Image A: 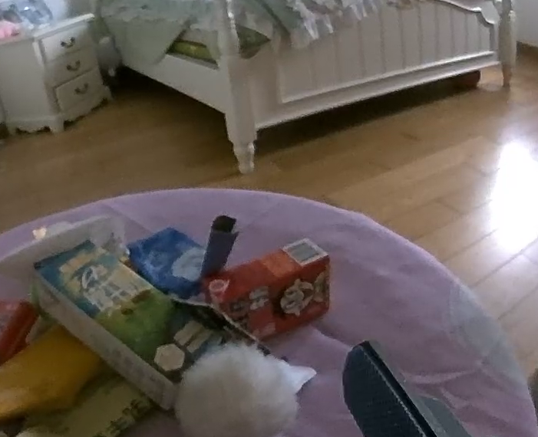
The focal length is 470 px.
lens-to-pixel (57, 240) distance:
0.31 metres
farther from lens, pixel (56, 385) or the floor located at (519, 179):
the floor located at (519, 179)
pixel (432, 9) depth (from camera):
1.98 metres
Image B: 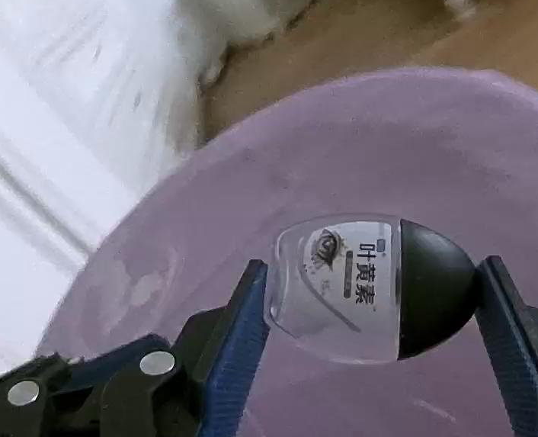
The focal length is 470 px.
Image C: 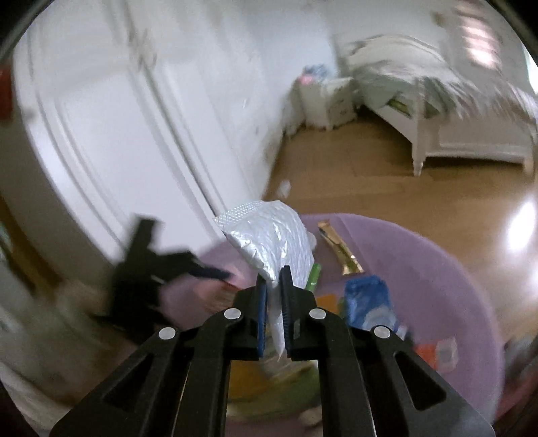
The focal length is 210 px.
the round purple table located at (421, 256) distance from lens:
0.24 metres
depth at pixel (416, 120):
0.96 metres
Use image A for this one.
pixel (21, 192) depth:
1.85 metres
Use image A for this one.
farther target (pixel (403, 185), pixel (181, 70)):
pixel (181, 70)
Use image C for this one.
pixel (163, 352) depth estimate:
0.06 metres
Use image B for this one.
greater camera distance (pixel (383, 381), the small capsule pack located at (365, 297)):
pixel (383, 381)
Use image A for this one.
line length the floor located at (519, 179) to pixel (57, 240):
1.76 metres
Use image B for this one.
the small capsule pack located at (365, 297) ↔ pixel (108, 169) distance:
1.17 metres
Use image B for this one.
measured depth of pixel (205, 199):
0.43 metres
